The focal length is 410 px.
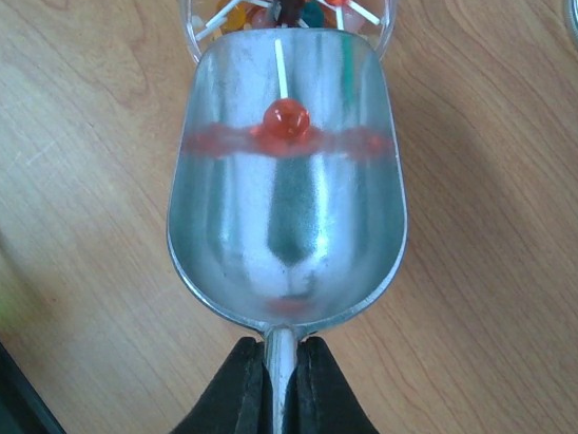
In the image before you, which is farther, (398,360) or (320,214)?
(398,360)

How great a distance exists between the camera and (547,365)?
22.2cm

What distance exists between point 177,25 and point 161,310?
14.9cm

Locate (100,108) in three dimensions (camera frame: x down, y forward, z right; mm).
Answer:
(-57, 211, -98)

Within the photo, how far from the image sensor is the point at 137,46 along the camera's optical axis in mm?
211

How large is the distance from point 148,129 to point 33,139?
61 millimetres

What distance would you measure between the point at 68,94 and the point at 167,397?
16.8 cm

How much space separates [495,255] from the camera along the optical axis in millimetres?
219

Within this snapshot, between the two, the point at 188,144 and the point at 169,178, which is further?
the point at 169,178

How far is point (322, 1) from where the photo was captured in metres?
0.186

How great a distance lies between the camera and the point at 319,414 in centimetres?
6.1

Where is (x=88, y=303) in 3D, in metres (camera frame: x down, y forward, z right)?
(0.046, 0.216, -0.107)

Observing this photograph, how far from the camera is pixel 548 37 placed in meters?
0.215

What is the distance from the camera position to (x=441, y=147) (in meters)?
0.216

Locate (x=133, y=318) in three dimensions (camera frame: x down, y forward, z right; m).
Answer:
(0.054, 0.216, -0.082)

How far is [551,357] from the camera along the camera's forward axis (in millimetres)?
222

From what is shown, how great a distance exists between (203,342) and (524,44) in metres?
0.229

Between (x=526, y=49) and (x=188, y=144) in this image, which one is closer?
(x=188, y=144)

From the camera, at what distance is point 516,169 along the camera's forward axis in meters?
0.217

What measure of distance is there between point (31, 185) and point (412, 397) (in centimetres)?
23.1

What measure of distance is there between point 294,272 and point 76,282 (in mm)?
158
